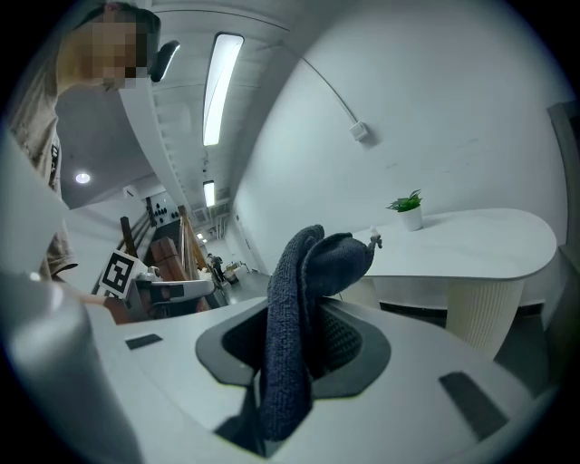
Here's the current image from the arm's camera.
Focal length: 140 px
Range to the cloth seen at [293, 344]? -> 2.5 inches
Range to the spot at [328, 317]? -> 3.0 inches
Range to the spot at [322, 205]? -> 44.9 inches
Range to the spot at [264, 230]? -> 93.1 inches
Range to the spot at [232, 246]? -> 172.6 inches
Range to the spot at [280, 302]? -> 3.1 inches
